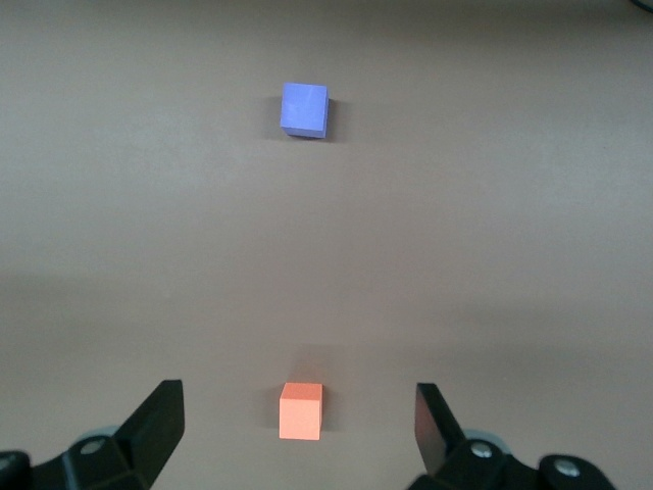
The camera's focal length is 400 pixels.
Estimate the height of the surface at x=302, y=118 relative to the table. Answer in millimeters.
58
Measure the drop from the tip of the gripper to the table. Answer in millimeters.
459
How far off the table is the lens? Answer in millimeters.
615
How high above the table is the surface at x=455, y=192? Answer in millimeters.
0
